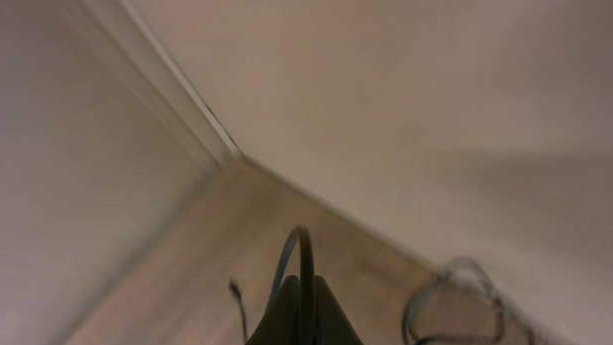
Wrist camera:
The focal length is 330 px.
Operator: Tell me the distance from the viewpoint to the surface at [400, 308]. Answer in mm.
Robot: 379 millimeters
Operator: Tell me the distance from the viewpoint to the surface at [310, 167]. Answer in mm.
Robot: 398 millimeters
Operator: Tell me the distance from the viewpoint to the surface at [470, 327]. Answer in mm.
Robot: 350 millimeters
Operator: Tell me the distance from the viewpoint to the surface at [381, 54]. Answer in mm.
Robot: 184 millimeters
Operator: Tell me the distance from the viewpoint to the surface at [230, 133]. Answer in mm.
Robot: 505 millimeters
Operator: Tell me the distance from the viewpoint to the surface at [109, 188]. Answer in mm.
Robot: 442 millimeters
